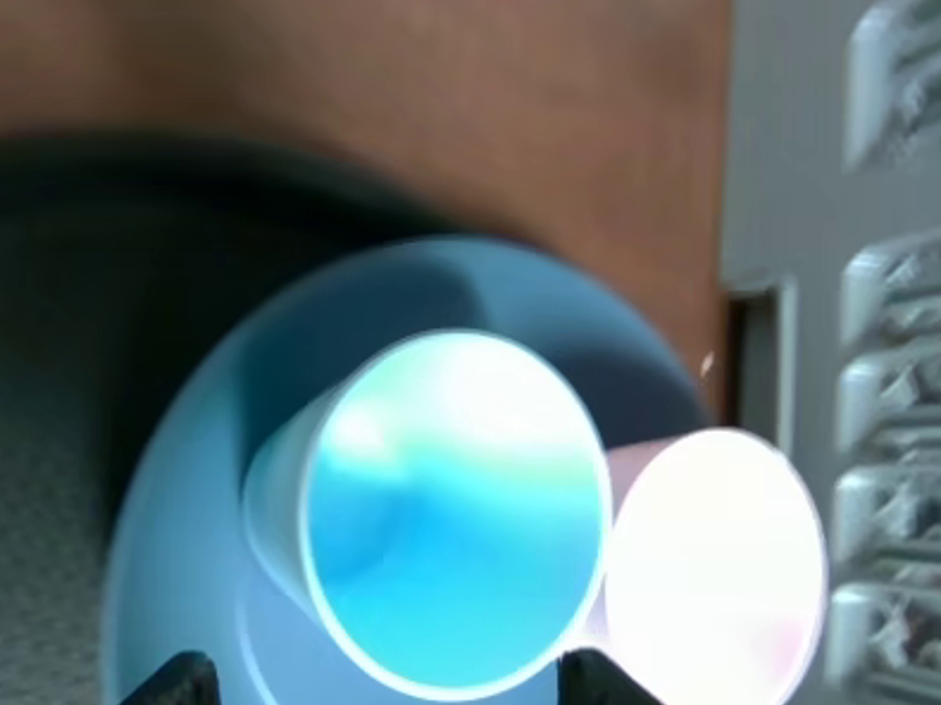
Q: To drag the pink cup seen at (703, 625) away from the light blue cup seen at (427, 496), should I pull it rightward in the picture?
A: yes
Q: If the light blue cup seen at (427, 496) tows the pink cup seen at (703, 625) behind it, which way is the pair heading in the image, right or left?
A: left
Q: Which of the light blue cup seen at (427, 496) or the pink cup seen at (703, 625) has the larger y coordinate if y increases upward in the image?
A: the light blue cup
